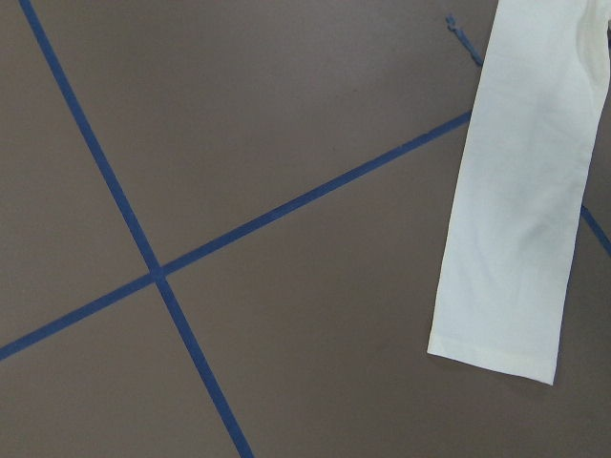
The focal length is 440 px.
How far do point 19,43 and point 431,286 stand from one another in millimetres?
475

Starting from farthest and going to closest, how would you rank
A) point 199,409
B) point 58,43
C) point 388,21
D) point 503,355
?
point 388,21, point 58,43, point 503,355, point 199,409

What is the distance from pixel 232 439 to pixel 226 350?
2.87 inches

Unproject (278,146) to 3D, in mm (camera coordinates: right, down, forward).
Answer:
(-28, -85, 443)

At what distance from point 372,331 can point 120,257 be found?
23.9 centimetres

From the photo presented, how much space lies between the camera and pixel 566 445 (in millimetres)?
395

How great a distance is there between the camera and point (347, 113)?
459 millimetres

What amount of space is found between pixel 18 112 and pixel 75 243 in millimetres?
146

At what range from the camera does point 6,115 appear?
425 mm

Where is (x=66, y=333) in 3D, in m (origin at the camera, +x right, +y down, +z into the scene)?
(-0.207, 0.088, 0.383)

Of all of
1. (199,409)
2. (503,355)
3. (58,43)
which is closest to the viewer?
(199,409)

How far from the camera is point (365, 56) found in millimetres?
477

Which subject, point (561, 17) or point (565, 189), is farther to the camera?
point (561, 17)

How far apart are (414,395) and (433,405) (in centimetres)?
1.9

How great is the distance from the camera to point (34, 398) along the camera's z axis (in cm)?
36.9

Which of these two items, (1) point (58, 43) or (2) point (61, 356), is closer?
(2) point (61, 356)

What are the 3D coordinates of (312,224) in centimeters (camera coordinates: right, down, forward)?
(0.6, -0.7, 42.7)

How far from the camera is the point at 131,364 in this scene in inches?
15.04

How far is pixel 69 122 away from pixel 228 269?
21.2 centimetres

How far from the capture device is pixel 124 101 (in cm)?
43.9

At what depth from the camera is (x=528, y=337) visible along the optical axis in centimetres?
41.6

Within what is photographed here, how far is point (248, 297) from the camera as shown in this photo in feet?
1.33

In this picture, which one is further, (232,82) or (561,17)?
(561,17)
